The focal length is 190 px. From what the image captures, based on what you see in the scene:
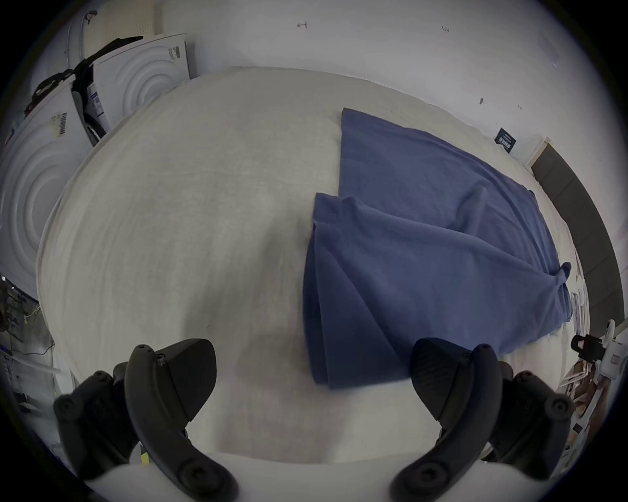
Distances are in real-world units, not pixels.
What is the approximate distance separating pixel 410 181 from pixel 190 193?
0.238 meters

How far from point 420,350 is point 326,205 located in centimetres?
12.9

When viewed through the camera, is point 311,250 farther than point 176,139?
No

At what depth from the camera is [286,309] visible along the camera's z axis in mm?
116

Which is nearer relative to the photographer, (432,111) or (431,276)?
(431,276)

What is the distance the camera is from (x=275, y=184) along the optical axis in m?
0.164

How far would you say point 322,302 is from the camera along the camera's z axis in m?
0.119

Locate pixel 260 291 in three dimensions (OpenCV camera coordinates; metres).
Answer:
(-0.036, 0.027, 0.119)

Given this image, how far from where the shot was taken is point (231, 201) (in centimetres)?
15.1

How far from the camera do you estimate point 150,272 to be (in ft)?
0.371

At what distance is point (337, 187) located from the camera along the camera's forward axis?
0.170 meters

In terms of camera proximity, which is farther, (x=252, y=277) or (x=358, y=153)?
(x=358, y=153)

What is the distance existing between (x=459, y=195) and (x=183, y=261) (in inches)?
12.52

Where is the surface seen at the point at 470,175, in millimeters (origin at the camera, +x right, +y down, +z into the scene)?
(268, -132, 227)

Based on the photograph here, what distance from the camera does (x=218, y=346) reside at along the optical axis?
10.0cm

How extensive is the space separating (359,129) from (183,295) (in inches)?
11.61

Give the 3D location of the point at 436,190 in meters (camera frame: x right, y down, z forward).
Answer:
(0.151, -0.076, 0.191)

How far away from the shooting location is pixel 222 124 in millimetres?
217

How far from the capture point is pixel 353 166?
7.36 inches

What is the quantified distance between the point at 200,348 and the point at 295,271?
0.258ft

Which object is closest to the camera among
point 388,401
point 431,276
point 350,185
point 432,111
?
point 388,401

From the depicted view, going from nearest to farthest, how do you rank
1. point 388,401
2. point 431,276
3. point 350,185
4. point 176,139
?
point 388,401
point 431,276
point 350,185
point 176,139

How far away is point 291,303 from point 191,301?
72mm
